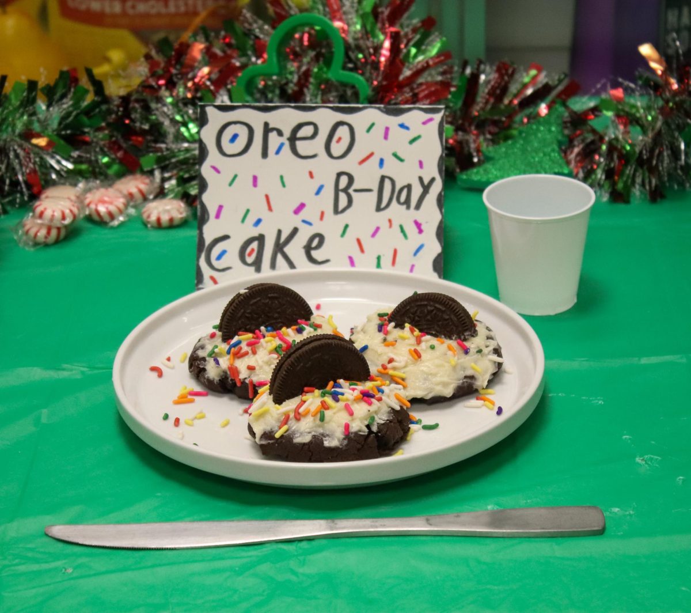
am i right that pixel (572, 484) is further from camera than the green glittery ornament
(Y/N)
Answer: N.
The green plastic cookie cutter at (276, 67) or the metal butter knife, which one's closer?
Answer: The metal butter knife.
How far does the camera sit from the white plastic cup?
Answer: 0.685 metres.
